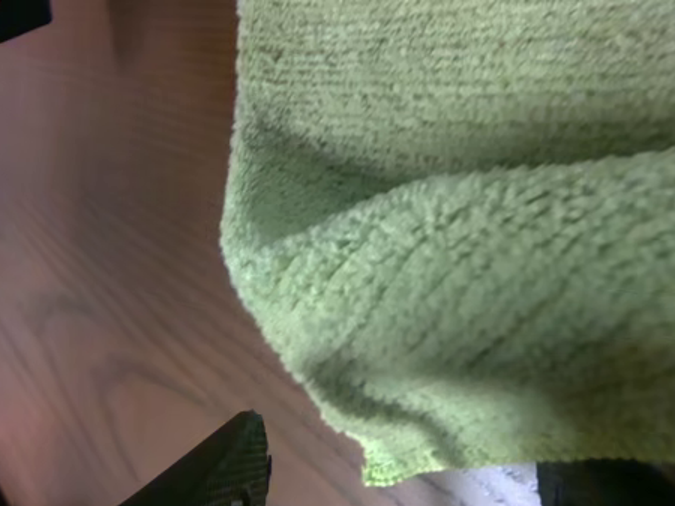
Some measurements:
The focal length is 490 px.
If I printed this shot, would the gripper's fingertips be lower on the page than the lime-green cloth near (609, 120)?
yes
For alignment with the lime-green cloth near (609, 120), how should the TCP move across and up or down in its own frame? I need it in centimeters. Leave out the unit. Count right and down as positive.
(3.9, -5.9)
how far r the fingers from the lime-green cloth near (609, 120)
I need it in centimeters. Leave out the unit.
7.3
